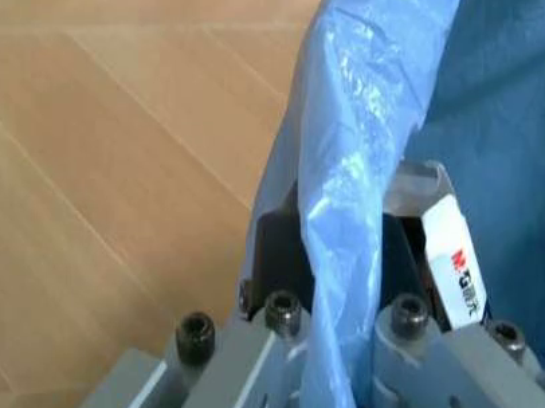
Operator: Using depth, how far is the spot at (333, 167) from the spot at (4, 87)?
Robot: About 62 cm.
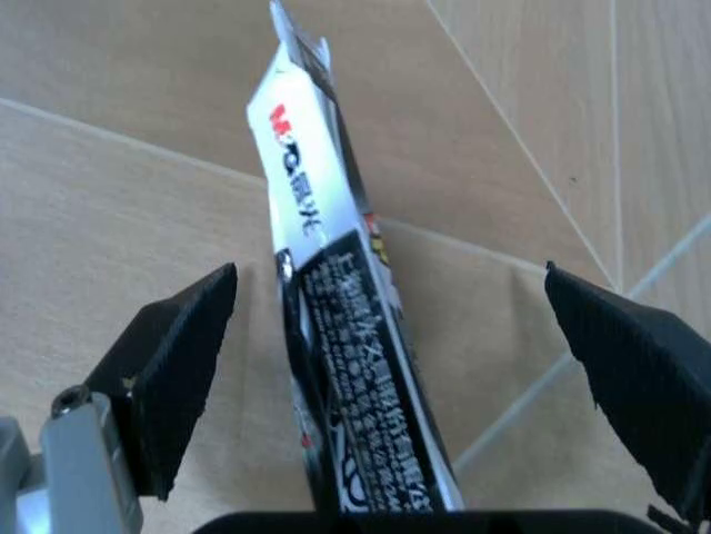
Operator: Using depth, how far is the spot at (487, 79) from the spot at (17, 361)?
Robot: About 21 cm.
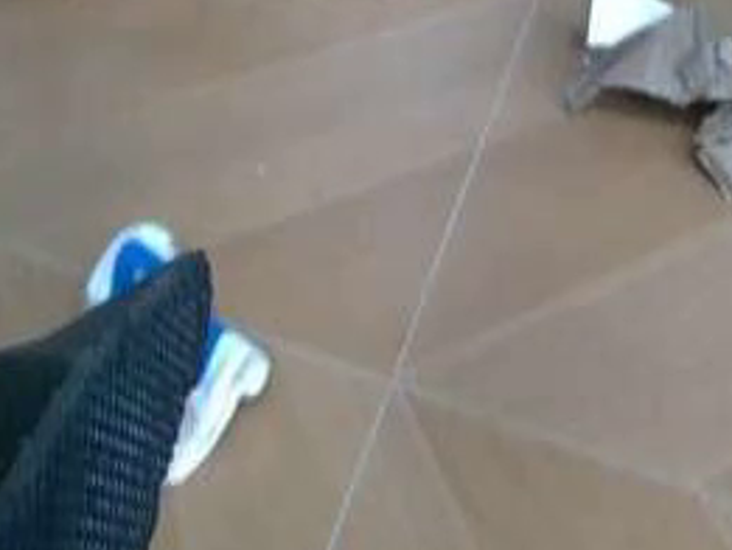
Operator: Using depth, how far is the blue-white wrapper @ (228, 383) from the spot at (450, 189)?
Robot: About 22 cm.
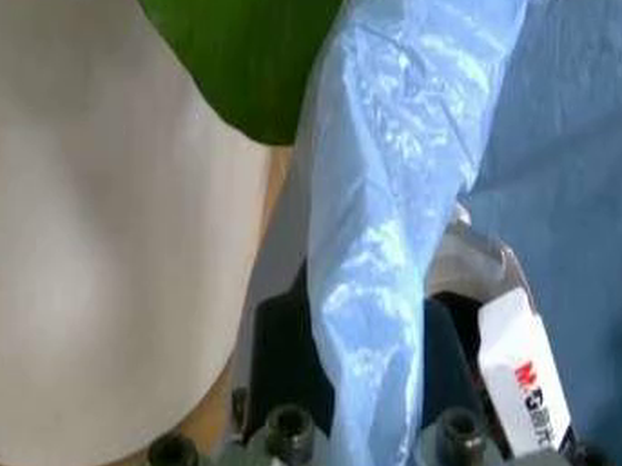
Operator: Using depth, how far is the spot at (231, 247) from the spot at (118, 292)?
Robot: About 9 cm.
